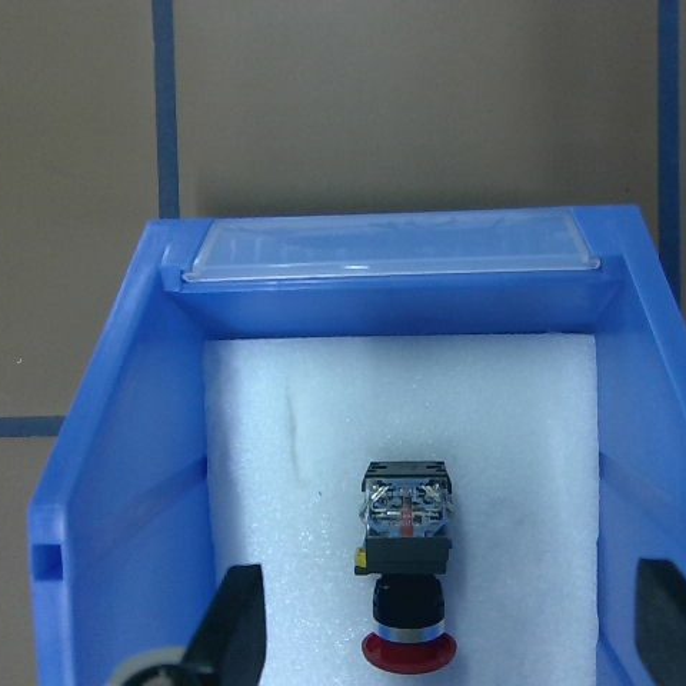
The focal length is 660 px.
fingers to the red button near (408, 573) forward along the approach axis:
9.7 cm
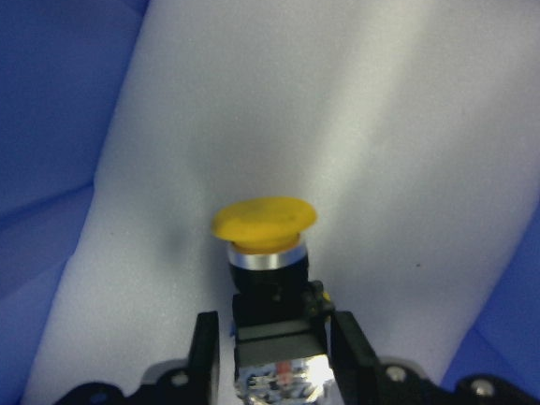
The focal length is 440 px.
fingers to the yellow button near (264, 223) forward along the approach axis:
0.6 cm
